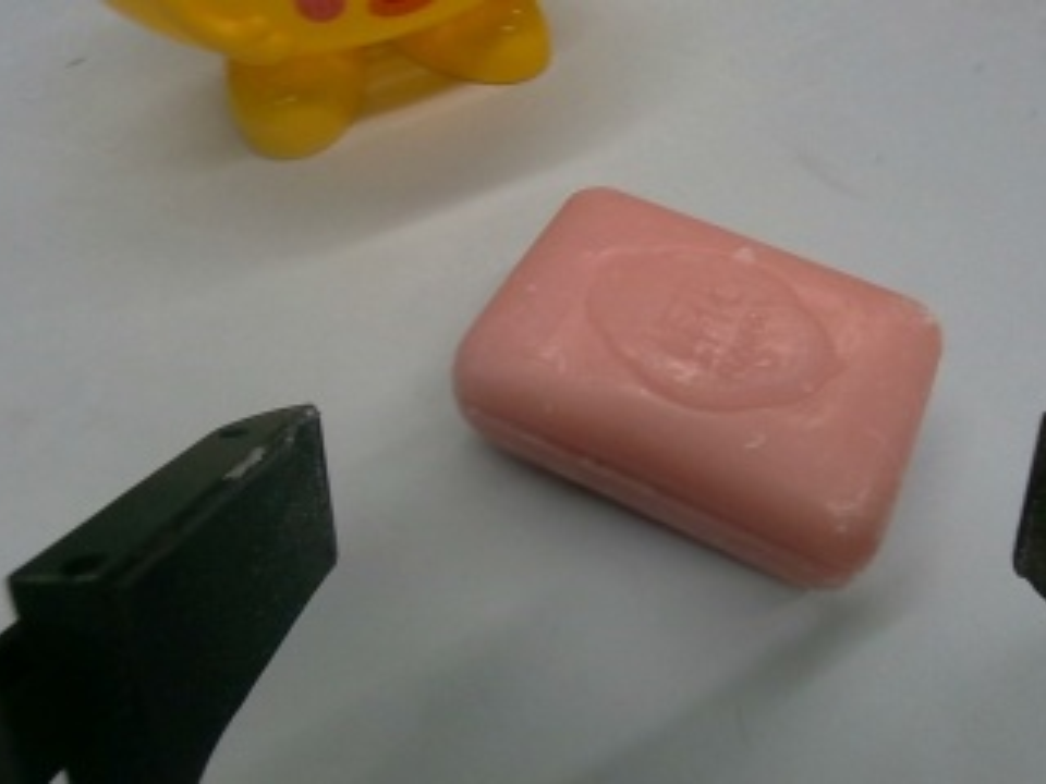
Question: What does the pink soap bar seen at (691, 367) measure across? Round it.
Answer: Approximately 7 cm.

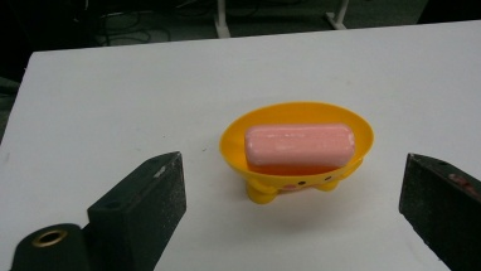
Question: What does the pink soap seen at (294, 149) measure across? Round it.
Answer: Approximately 4 cm.

